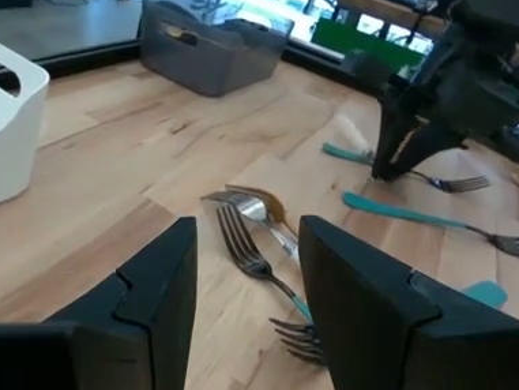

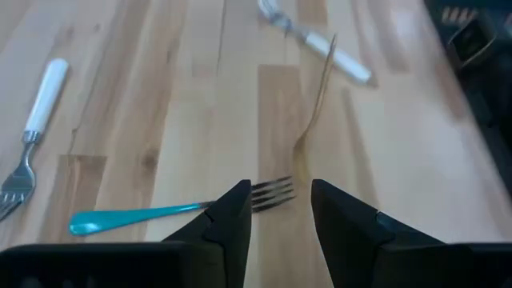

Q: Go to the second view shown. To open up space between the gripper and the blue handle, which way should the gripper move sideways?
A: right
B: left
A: A
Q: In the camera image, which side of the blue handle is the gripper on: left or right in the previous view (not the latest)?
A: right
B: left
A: B
